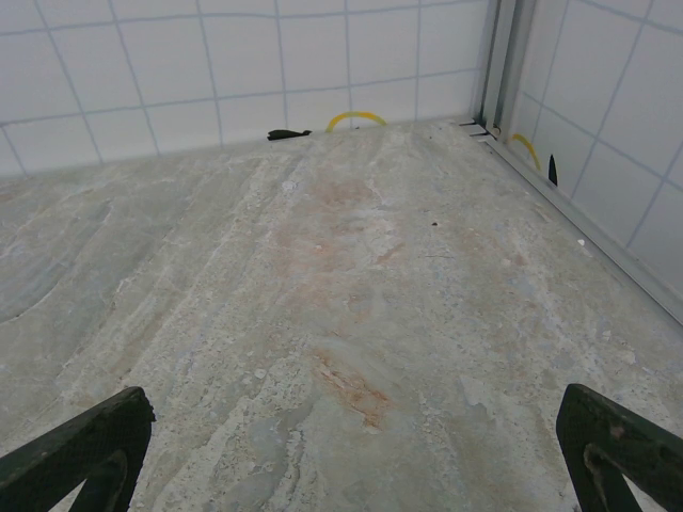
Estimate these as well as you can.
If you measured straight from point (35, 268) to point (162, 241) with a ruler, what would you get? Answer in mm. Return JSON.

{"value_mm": 89}

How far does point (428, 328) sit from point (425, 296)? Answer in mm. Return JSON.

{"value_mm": 25}

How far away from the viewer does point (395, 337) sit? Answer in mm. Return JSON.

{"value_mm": 236}

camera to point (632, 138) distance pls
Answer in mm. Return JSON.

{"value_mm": 331}

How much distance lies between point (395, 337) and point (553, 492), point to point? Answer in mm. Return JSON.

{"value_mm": 101}

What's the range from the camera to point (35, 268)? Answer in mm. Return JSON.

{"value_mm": 296}

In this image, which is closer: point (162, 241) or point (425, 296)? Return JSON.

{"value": "point (425, 296)"}

